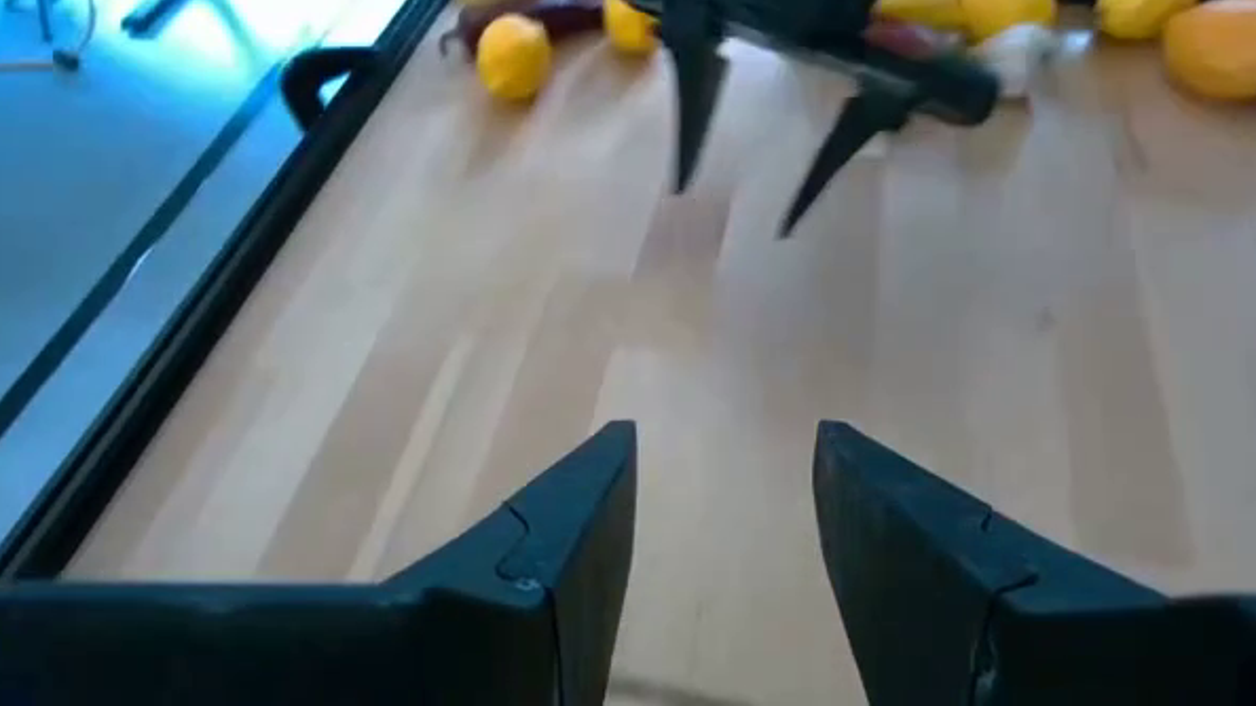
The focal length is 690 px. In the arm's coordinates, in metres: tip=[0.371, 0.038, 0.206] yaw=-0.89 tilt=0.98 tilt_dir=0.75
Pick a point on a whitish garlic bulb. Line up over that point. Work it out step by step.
Whitish garlic bulb: at (1016, 51)
Spot straight below the gripper: (744, 685)
Gap right in the picture ≈ 0.200 m
Gap up in the picture ≈ 0.362 m
Picture right, in the arm's axes = (cos(yaw), sin(yaw)) = (cos(-0.89), sin(-0.89)) = (0.629, -0.777)
Picture up, in the arm's axes = (-sin(yaw), cos(yaw)) = (0.777, 0.629)
Move = gap right · picture right + gap up · picture up = 0.200 · (0.629, -0.777) + 0.362 · (0.777, 0.629) = (0.407, 0.072) m
Target = tip + move = (0.371, 0.038) + (0.407, 0.072) = (0.778, 0.110) m
Distance to move = √(0.407² + 0.072²) = 0.413 m
Lined up before the move (within 0.02 m)? 0.413 ≥ 0.02, so no
